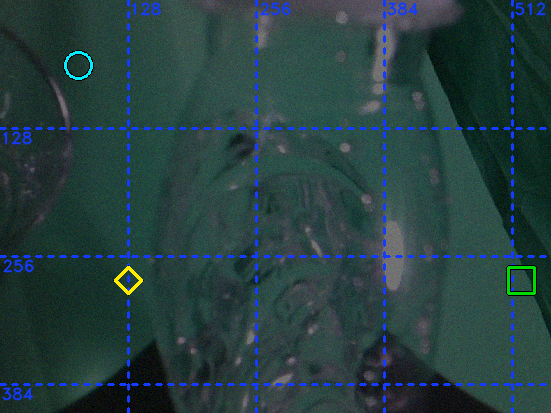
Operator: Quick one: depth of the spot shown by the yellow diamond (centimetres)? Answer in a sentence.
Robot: The camera is 19.0 cm from the spot shown by the yellow diamond.
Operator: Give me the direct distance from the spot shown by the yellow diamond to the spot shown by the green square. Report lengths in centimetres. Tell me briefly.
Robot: roughly 31.7 cm
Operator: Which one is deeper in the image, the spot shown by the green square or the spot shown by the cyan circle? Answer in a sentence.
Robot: The more distant is the spot shown by the green square.
